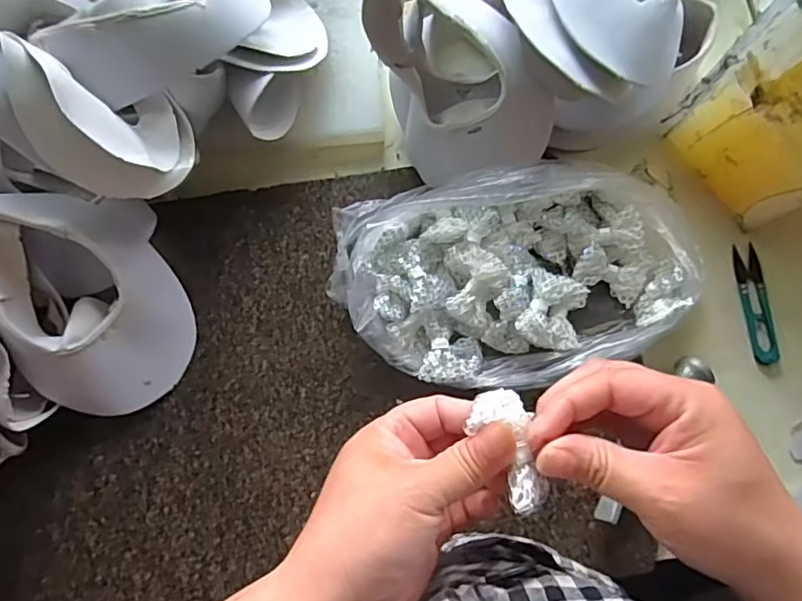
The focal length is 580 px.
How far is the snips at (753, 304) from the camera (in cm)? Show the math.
Edge pixels: (748, 243), (774, 364)
Real size ≈ 10.4 cm
Size in the image = √((774 - 748)² + (364 - 243)²) = 124 px
Distance from the camera = focal length · real size / size in the image = 580 · 10.4 / 124 = 48.6 cm
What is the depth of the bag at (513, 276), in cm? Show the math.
Edge pixels: (351, 320), (691, 236)
Real size ≈ 27.9 cm
Size in the image = √((691 - 351)² + (320 - 236)²) = 350 px
Distance from the camera = focal length · real size / size in the image = 580 · 27.9 / 350 = 46.2 cm
